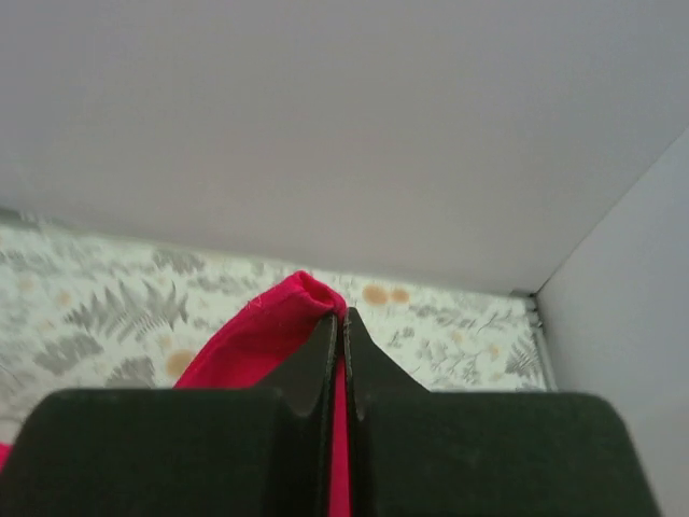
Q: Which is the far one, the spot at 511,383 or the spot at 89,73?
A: The spot at 511,383.
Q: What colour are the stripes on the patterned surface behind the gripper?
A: It has a leaf print, not stripes.
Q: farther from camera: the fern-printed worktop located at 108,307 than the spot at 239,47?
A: Yep.
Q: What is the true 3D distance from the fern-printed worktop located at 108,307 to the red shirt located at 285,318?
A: 528mm.
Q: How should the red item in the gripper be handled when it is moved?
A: It should be lifted slowly with a steady grip so that it does not slip or snag.
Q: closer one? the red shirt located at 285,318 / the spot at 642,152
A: The red shirt located at 285,318.
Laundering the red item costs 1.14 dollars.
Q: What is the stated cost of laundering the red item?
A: The stated cost of laundering the red item is 1.14 dollars.
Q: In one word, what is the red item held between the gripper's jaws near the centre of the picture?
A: Fabric
